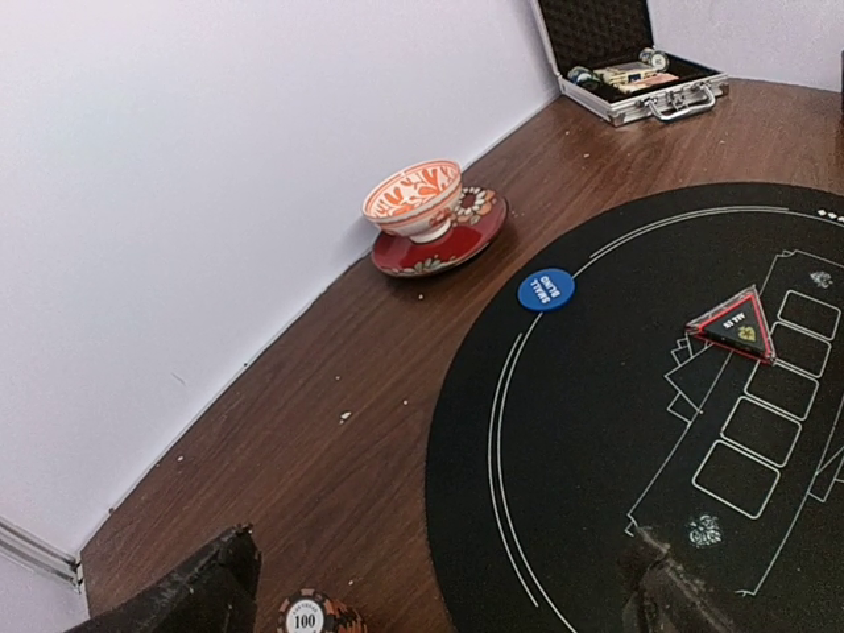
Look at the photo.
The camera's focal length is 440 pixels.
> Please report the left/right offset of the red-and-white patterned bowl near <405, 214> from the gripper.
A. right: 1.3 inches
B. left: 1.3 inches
B
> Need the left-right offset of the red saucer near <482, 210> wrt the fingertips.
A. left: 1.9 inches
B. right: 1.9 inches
B
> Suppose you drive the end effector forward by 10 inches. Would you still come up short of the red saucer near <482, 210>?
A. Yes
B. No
A
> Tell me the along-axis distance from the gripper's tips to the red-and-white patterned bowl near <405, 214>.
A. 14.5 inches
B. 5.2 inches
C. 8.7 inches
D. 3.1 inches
A
